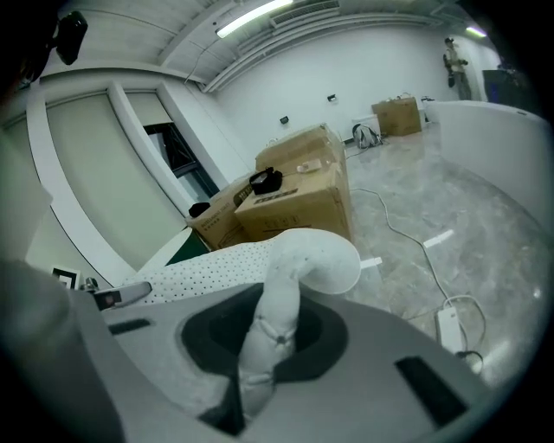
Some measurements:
[INFO] pixel (x=215, y=137) depth: 1.92 m.
[INFO] measured depth of pixel (x=288, y=170): 0.77 m.
[INFO] Euclidean pixel (x=243, y=118)–pixel (x=228, y=161): 1.39 m.
[INFO] distance from camera to pixel (x=243, y=118): 2.52 m.
[INFO] Distance (pixel (x=215, y=137), pixel (x=288, y=170)): 1.95 m.
[INFO] camera range to pixel (x=331, y=107): 2.11 m.
[INFO] far object pixel (x=288, y=110) vs pixel (x=264, y=164): Pixel (x=288, y=110).
[INFO] pixel (x=228, y=161) depth: 2.08 m.
